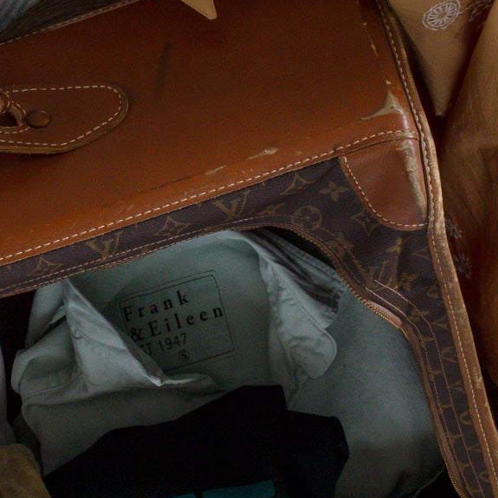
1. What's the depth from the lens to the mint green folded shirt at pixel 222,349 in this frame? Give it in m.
1.160 meters.
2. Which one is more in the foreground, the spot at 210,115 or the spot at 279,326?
The spot at 210,115.
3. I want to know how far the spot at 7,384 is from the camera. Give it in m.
1.171 meters.
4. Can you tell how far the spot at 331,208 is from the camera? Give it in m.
0.915 meters.
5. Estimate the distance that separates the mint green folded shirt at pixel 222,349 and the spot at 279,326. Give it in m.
0.052 meters.
